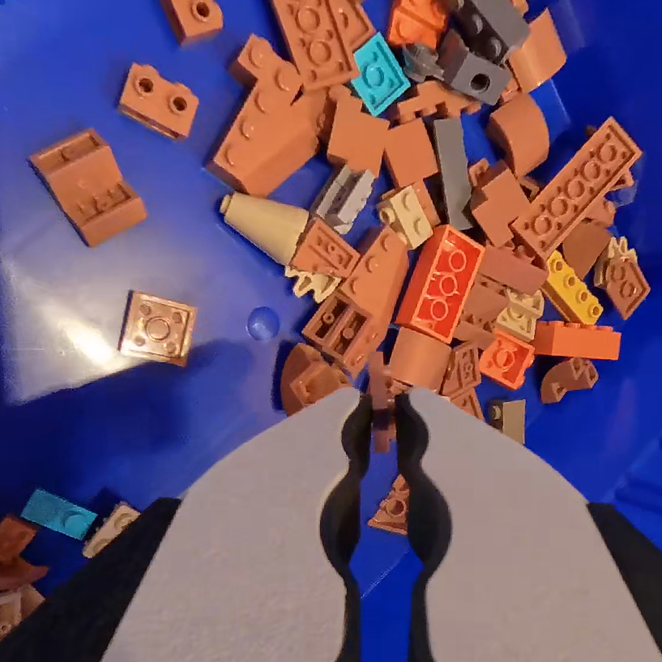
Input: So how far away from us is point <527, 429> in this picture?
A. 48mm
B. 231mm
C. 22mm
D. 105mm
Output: B
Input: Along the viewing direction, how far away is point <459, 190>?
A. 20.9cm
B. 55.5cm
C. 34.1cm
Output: A
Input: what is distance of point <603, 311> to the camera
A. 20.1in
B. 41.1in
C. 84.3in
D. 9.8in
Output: D
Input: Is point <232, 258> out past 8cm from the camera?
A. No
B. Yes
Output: B
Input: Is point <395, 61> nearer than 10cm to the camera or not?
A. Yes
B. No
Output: B
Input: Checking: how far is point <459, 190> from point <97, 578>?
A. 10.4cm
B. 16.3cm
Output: B
